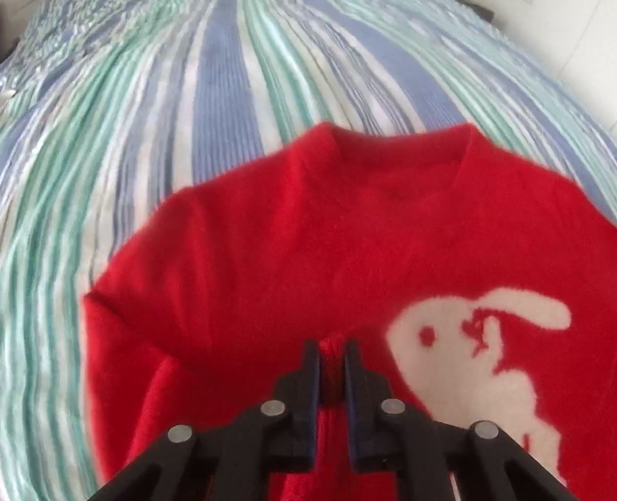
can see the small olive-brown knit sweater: false
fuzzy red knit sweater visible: true
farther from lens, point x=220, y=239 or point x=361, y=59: point x=361, y=59
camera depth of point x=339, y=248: 17.3 centimetres
